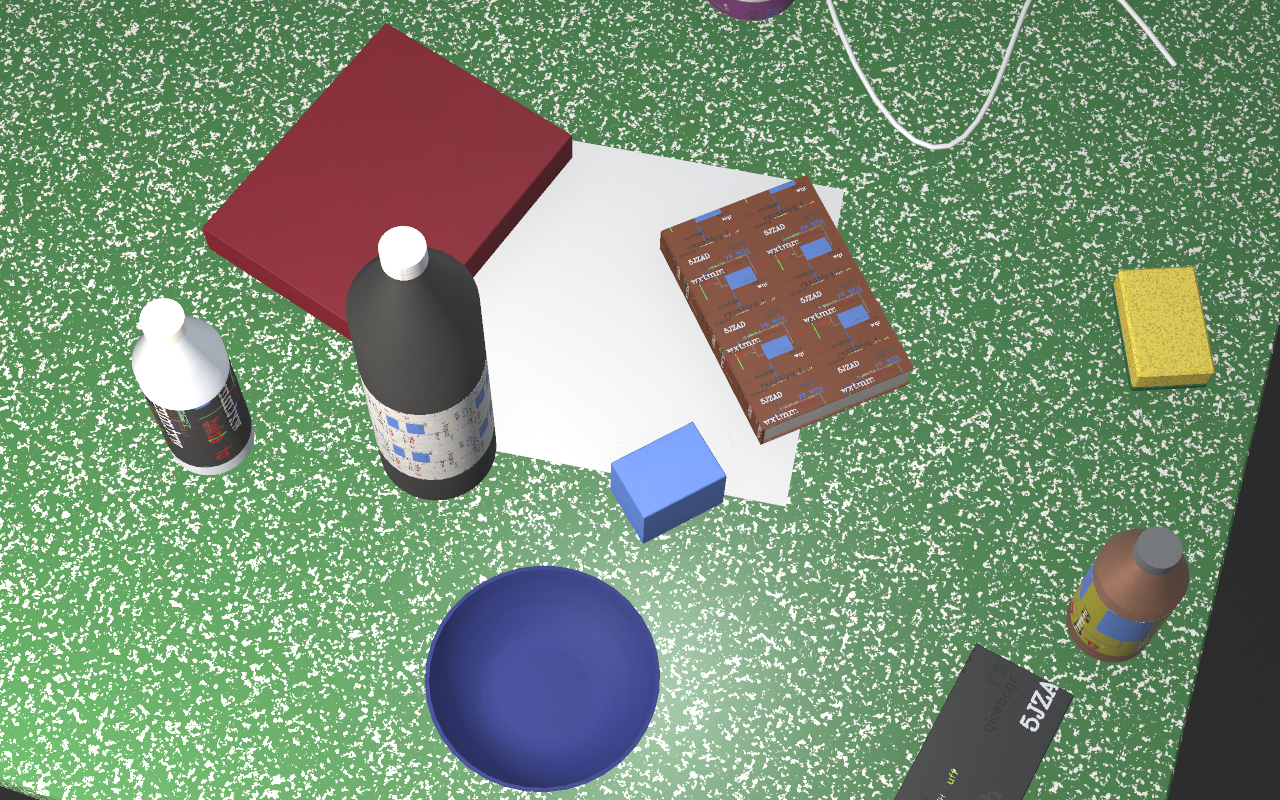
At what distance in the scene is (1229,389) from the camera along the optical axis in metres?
1.61

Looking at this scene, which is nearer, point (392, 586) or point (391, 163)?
point (392, 586)

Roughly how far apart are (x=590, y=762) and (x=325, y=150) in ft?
1.74

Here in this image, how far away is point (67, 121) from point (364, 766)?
59.5 centimetres

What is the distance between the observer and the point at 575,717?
1.49 m

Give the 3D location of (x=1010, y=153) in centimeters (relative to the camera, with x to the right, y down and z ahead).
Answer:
(30.1, -20.0, 169.4)

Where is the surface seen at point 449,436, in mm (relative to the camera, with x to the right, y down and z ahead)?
(-133, 26, 1460)

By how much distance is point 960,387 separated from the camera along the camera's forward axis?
5.269ft

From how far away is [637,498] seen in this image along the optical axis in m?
1.51

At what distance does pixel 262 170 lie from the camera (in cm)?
163.6

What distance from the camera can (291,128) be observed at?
1652 millimetres

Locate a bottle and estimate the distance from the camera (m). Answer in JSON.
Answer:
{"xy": [192, 389], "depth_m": 1.439}

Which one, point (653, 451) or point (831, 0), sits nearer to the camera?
point (653, 451)

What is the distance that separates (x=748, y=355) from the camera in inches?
62.32

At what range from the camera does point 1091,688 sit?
1507 mm

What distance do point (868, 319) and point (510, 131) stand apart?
321 mm

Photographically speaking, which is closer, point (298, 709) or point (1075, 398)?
point (298, 709)

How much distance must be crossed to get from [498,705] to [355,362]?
0.30 meters
